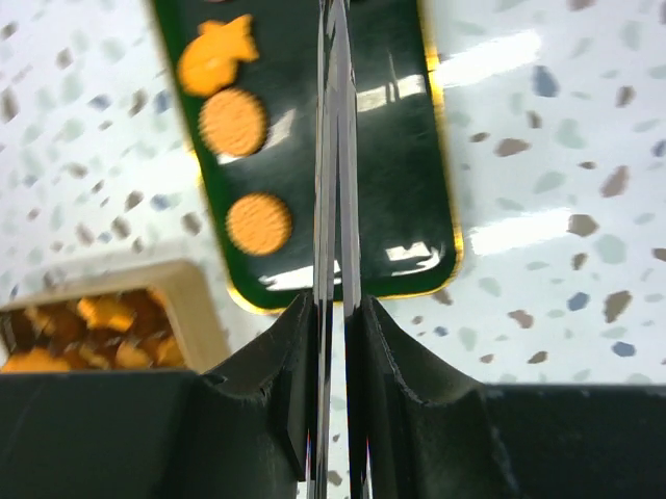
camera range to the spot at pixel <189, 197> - 33.7 cm
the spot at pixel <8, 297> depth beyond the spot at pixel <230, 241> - 8.1 cm
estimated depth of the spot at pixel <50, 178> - 35.9 cm
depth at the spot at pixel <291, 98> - 29.3 cm
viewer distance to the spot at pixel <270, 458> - 6.7 cm
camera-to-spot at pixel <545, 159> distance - 27.5 cm
